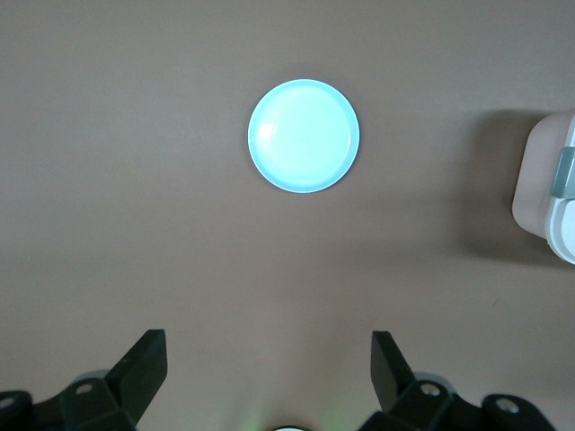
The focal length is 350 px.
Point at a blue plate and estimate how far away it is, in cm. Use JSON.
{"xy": [304, 127], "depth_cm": 58.8}
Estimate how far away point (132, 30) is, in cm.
58.2
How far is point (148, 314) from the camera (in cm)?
67.2
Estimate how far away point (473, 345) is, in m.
0.649
